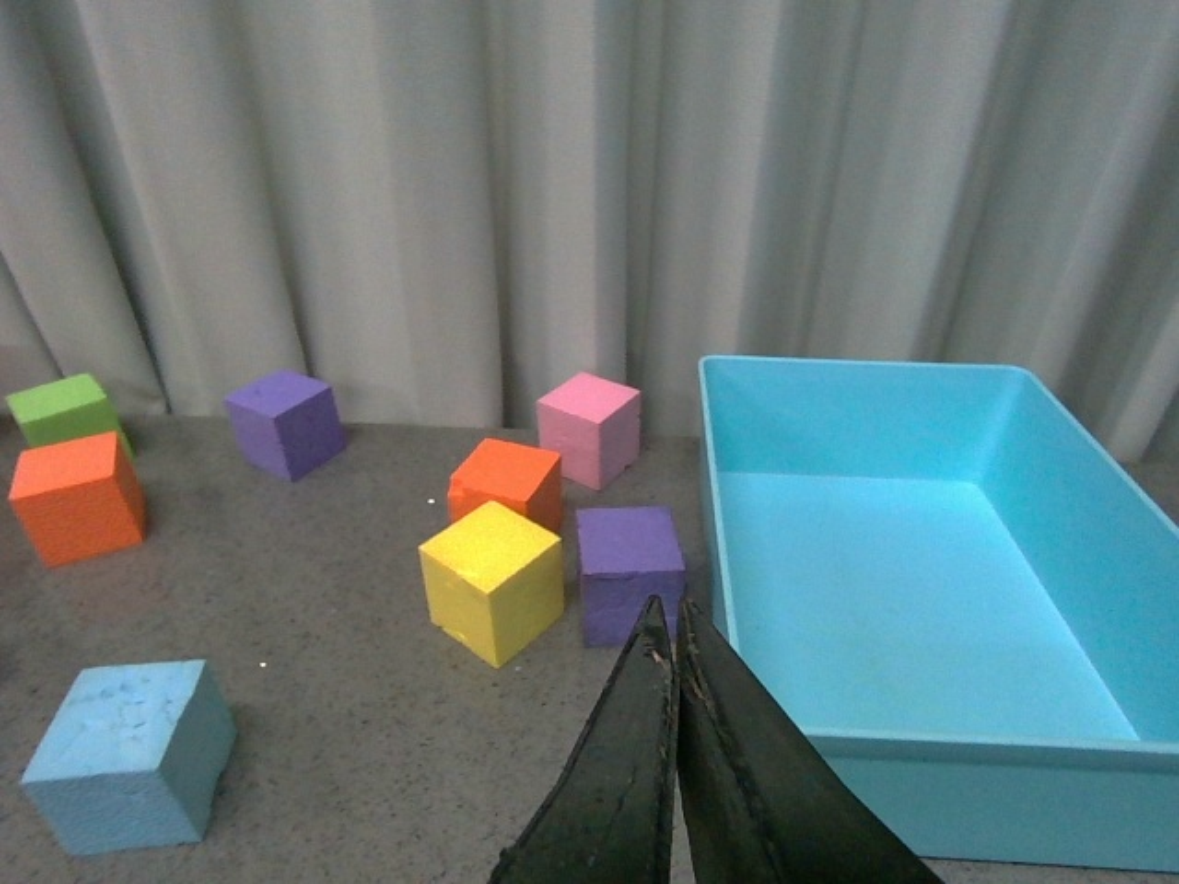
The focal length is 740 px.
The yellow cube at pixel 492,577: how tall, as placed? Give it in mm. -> 65 millimetres
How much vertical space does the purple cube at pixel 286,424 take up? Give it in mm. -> 59 millimetres
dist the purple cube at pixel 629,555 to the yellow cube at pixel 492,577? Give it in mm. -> 78 millimetres
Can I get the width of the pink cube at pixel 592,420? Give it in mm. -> 80 millimetres
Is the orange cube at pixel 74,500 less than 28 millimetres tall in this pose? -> no
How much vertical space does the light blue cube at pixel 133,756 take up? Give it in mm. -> 61 millimetres
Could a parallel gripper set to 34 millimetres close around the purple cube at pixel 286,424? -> no
